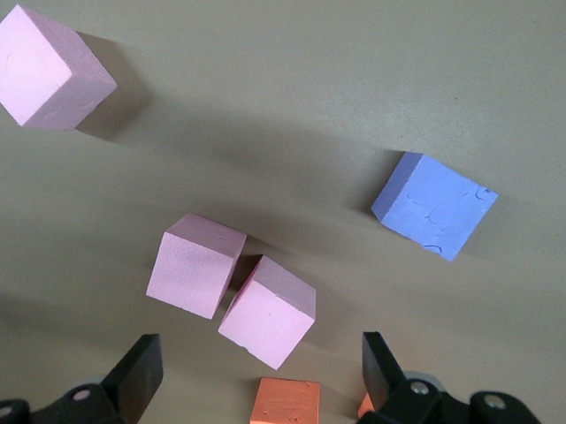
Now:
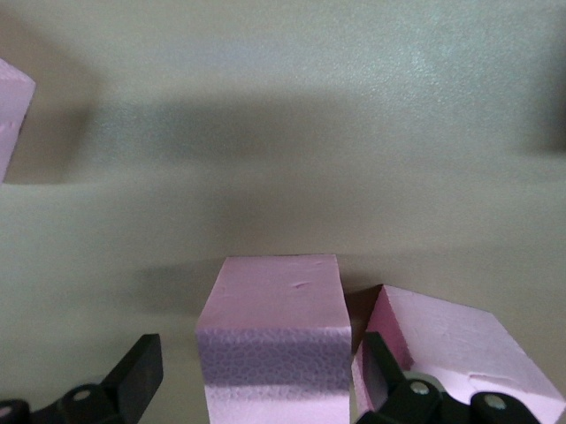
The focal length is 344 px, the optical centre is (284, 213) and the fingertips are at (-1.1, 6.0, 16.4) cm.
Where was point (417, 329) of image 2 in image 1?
[266, 274]
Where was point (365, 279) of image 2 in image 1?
[256, 250]
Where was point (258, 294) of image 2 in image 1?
[199, 232]
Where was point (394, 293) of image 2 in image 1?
[266, 260]
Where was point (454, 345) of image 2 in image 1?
[279, 286]
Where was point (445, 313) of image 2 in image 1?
[288, 277]
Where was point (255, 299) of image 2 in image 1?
[196, 233]
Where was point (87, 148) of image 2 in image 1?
[131, 127]
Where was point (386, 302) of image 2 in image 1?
[260, 262]
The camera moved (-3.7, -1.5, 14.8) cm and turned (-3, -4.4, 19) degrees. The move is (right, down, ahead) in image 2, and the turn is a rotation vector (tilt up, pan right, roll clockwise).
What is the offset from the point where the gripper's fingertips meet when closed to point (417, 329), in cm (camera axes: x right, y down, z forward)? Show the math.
In image 1: (266, 274)
Lens distortion: small
Corrected for the turn = (266, 274) rotated by (3, 4.4, -19) degrees = (310, 254)
Shift in x = 310 - 417 = -107 px
Pixels from centre = 310 - 284 = 26 px
Depth = (focal length * move right - pixels from centre * move ahead) / shift = (344 * (-3.7) - 26 * 14.8) / (-107) = (-1272.8 - 384.8) / (-107) = -1657.6 / (-107) = 15.5 cm
Right of the camera = (x - centre x) * depth / focal length = (417 - 284) * 15.5 / 344 = 6.0 cm
Down from the camera = (y - centre y) * depth / focal length = (329 - 213) * 15.5 / 344 = 5.2 cm
Offset = (right, down, depth) - fingertips = (6.0, 5.2, 15.5) - (-1.1, 6.0, 16.4) = (7.1, -0.8, -0.9) cm
If I closed now, would that point be between the fingertips? no
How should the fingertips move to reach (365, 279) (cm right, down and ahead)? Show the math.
In image 1: (256, 250)
Lens distortion: small
Corrected for the turn = (256, 250) rotated by (3, 4.4, -19) degrees = (293, 235)
Shift in x = 293 - 365 = -72 px
Pixels from centre = 293 - 284 = 9 px
Depth = (focal length * move right - pixels from centre * move ahead) / shift = (344 * (-3.7) - 9 * 14.8) / (-72) = (-1272.8 - 133.2) / (-72) = -1406 / (-72) = 19.5 cm
Right of the camera = (x - centre x) * depth / focal length = (365 - 284) * 19.5 / 344 = 4.6 cm
Down from the camera = (y - centre y) * depth / focal length = (279 - 213) * 19.5 / 344 = 3.7 cm
Offset = (right, down, depth) - fingertips = (4.6, 3.7, 19.5) - (-1.1, 6.0, 16.4) = (5.7, -2.3, 3.1) cm
If I closed now, would that point be between the fingertips? no
